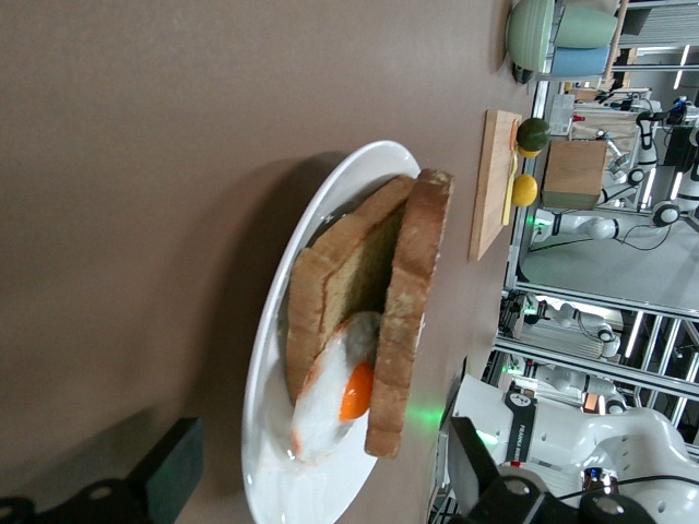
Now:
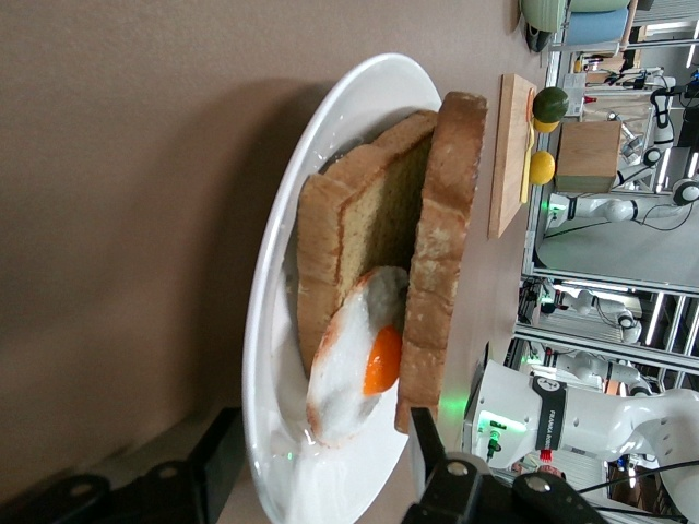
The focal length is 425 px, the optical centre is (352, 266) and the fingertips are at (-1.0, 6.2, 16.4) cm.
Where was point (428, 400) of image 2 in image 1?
[393, 428]
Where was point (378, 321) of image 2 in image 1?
[354, 359]
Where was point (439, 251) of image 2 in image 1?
[404, 311]
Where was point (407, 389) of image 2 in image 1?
[376, 419]
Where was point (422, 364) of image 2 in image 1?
[388, 398]
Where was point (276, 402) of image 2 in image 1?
[265, 425]
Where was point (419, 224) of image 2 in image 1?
[389, 289]
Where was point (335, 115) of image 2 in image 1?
[325, 199]
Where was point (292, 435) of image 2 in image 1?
[277, 455]
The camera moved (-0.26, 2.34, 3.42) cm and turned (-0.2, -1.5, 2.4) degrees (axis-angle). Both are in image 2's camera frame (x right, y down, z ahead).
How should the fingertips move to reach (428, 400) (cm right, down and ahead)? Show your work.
In image 1: (393, 428)
Lens distortion: small
Corrected for the turn = (393, 428) rotated by (0.2, 1.5, -2.4) degrees = (411, 425)
Disparity in y = 425 − 400 = 25 px
Pixels from centre = 425 − 266 = 159 px
Depth = (focal length × move down − pixels from centre × move ahead) / disparity = (425 × 2.34 − 159 × 3.42) / 25 = (994.5 − 543.78) / 25 = 450.72 / 25 = 18.0 cm
Right of the camera = (x − centre x) × depth / focal length = (428 − 352) × 18.0 / 425 = 3.2 cm
Down from the camera = (y − centre y) × depth / focal length = (400 − 266) × 18.0 / 425 = 5.7 cm
Offset = (right, down, depth) − fingertips = (3.2, 5.7, 18.0) − (-1.0, 6.2, 16.4) = (4.2, -0.5, 1.6) cm
Between the fingers? no
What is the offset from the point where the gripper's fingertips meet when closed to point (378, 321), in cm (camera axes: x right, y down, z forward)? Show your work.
In image 1: (354, 359)
Lens distortion: small
Corrected for the turn = (354, 359) rotated by (0.2, 1.5, -2.4) degrees = (369, 357)
Disparity in y = 357 − 321 = 36 px
Pixels from centre = 357 − 266 = 91 px
Depth = (focal length × move down − pixels from centre × move ahead) / disparity = (425 × 2.34 − 91 × 3.42) / 36 = (994.5 − 311.22) / 36 = 683.28 / 36 = 19.0 cm
Right of the camera = (x − centre x) × depth / focal length = (378 − 352) × 19.0 / 425 = 1.2 cm
Down from the camera = (y − centre y) × depth / focal length = (321 − 266) × 19.0 / 425 = 2.5 cm
Offset = (right, down, depth) − fingertips = (1.2, 2.5, 19.0) − (-1.0, 6.2, 16.4) = (2.2, -3.7, 2.6) cm
Between the fingers? no
